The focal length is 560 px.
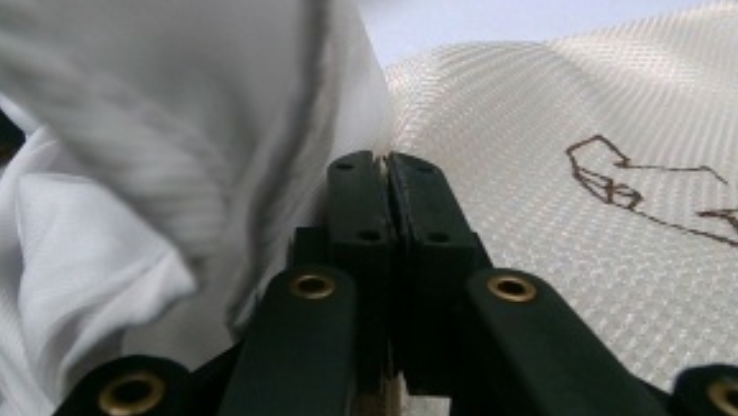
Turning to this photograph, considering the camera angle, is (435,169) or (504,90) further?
(504,90)

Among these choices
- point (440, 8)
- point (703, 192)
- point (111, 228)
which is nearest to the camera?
point (111, 228)

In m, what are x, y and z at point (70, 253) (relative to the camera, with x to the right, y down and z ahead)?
(-0.072, 0.011, 0.129)

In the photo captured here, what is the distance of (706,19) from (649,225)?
174 millimetres

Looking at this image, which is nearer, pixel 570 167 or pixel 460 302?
pixel 460 302

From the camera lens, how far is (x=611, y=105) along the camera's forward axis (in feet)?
0.917

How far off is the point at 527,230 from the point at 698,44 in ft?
0.580

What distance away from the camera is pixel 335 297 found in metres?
0.071

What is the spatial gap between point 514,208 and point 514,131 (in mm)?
44

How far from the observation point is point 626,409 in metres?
0.055

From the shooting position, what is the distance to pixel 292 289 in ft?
0.236

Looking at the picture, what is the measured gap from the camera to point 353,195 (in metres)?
0.095

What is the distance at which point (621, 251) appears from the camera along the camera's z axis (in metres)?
0.222

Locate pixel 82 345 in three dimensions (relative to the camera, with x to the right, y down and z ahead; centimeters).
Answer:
(-5.8, 2.8, 10.9)

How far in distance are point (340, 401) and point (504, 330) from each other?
0.022 metres

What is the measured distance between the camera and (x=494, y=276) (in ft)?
0.253

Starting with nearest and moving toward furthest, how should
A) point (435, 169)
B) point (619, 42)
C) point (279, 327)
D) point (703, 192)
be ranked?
point (279, 327), point (435, 169), point (703, 192), point (619, 42)

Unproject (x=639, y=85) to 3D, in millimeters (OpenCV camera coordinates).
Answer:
(139, -63, 291)

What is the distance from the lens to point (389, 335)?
87mm

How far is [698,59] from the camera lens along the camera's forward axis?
0.302 metres

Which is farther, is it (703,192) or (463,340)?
(703,192)

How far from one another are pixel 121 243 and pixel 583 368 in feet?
0.353

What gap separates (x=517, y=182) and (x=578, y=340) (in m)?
0.184
